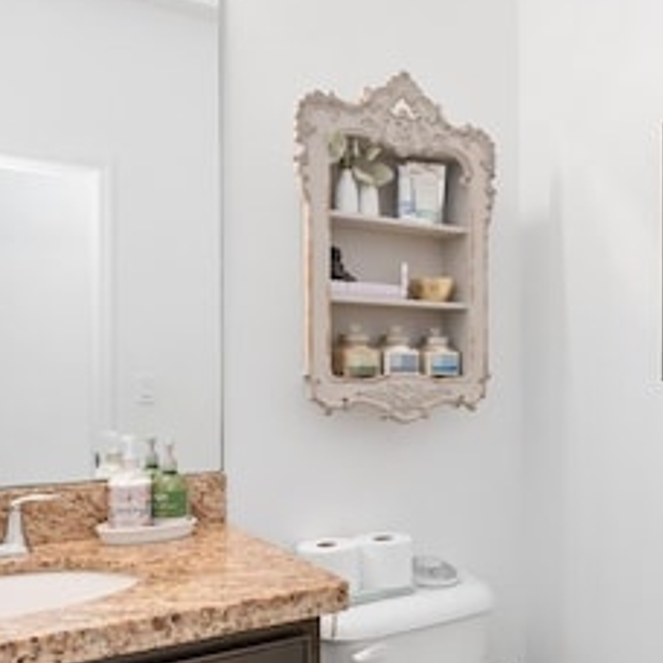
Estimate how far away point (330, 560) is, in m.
1.720
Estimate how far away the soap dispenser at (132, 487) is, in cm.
155.5
